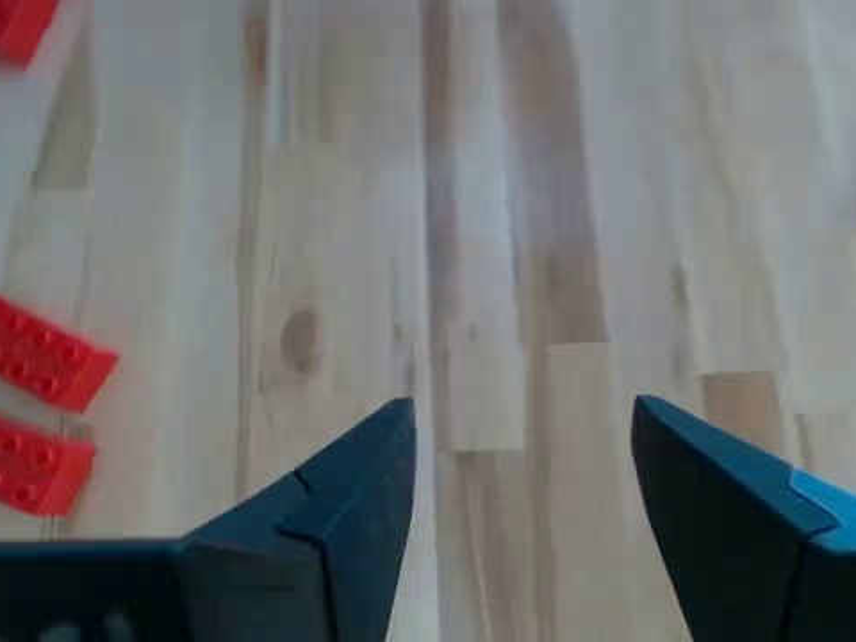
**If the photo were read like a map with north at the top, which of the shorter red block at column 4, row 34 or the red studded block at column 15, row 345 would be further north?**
the shorter red block

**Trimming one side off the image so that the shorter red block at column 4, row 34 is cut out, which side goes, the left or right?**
left

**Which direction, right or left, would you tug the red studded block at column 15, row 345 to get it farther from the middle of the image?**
left

